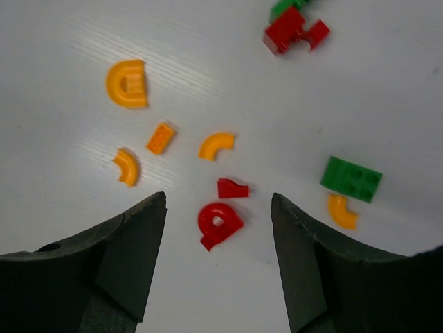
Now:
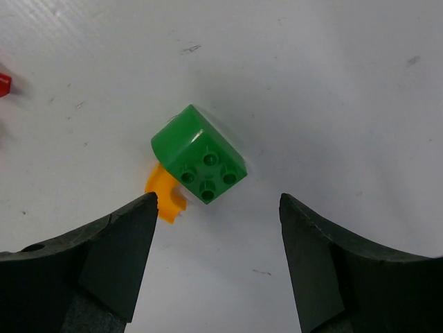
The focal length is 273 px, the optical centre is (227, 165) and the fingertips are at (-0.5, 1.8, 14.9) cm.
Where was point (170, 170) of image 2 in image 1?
[339, 190]
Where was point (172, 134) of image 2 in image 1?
[330, 172]
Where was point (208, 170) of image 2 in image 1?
[360, 181]
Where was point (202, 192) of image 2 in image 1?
[364, 195]
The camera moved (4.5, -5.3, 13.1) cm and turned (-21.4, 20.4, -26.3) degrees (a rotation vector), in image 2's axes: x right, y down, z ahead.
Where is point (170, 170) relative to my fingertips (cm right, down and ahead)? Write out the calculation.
In image 1: (339, 190)
Lens distortion: small
With the camera's turn undone = (339, 190) rotated by (21.4, -20.4, 26.3) degrees = (241, 114)
Disparity in x = 241 - 170 = 71 px
Pixels from centre = 241 - 227 = 14 px
Depth = (focal length * move right - pixels from centre * move ahead) / disparity = (273 * 4.5 - 14 * 13.1) / 71 = (1228.5 - 183.4) / 71 = 1045.1 / 71 = 14.7 cm
Right of the camera = (x - centre x) * depth / focal length = (170 - 227) * 14.7 / 273 = -3.1 cm
Down from the camera = (y - centre y) * depth / focal length = (170 - 165) * 14.7 / 273 = 0.3 cm
Offset = (right, down, depth) - fingertips = (-3.1, 0.3, 14.7) - (-0.5, 1.8, 14.9) = (-2.6, -1.5, -0.2) cm
Between the fingers? maybe
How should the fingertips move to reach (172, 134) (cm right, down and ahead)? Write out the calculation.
In image 1: (330, 172)
Lens distortion: small
With the camera's turn undone = (330, 172) rotated by (21.4, -20.4, 26.3) degrees = (242, 95)
Disparity in x = 242 - 172 = 70 px
Pixels from centre = 242 - 227 = 15 px
Depth = (focal length * move right - pixels from centre * move ahead) / disparity = (273 * 4.5 - 15 * 13.1) / 70 = (1228.5 - 196.5) / 70 = 1032 / 70 = 14.7 cm
Right of the camera = (x - centre x) * depth / focal length = (172 - 227) * 14.7 / 273 = -3.0 cm
Down from the camera = (y - centre y) * depth / focal length = (134 - 165) * 14.7 / 273 = -1.7 cm
Offset = (right, down, depth) - fingertips = (-3.0, -1.7, 14.7) - (-0.5, 1.8, 14.9) = (-2.5, -3.5, -0.2) cm
Between the fingers? no
